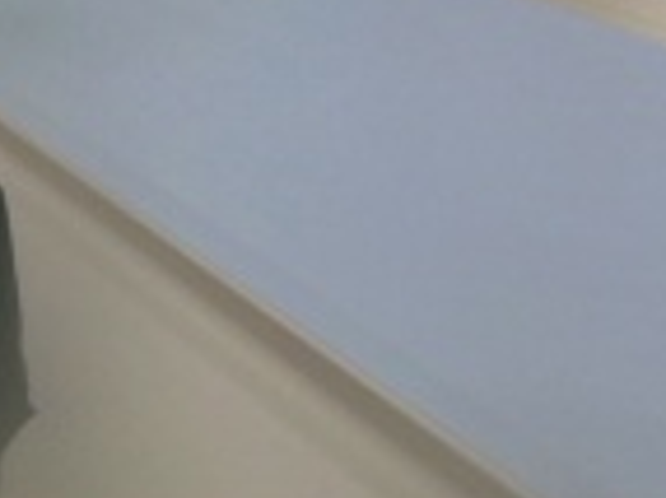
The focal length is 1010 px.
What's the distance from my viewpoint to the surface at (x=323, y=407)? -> Roughly 27.3 cm.
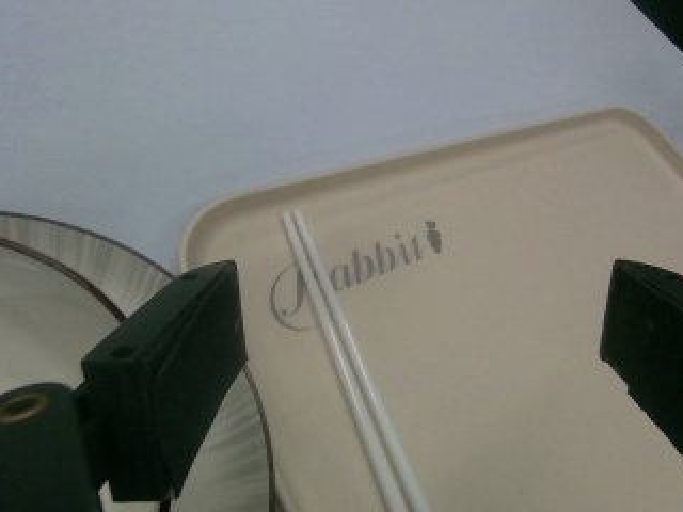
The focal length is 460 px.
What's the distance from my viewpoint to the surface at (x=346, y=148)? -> Roughly 26.1 cm.
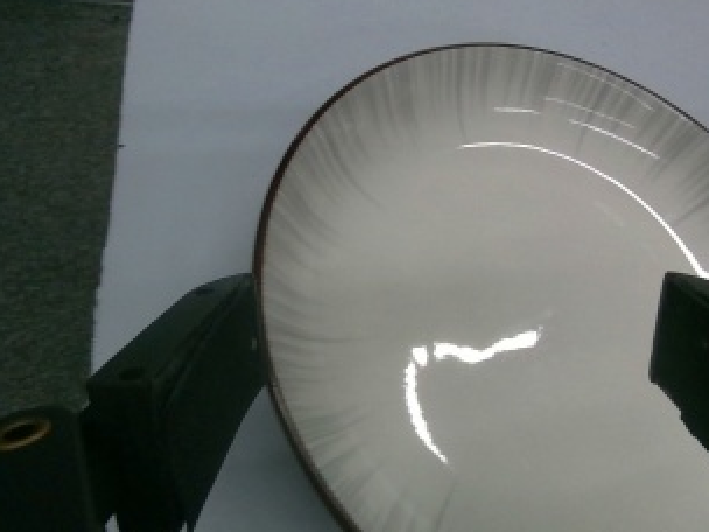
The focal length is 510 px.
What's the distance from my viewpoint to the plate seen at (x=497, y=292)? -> Roughly 16.0 cm.
